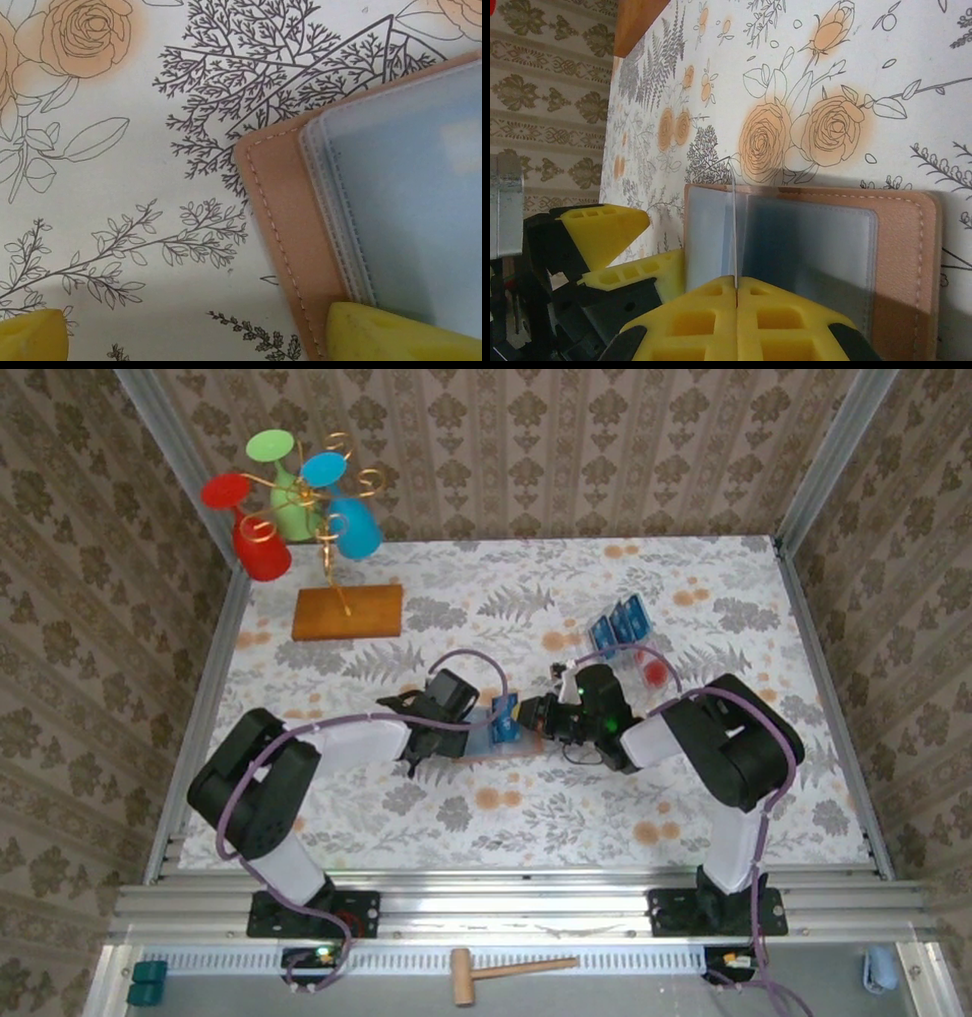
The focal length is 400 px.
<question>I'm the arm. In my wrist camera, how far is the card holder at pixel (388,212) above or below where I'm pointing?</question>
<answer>The card holder at pixel (388,212) is 2.8 cm up.</answer>
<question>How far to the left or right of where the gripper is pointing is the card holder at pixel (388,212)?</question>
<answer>Roughly 4.2 cm to the right for the card holder at pixel (388,212).</answer>
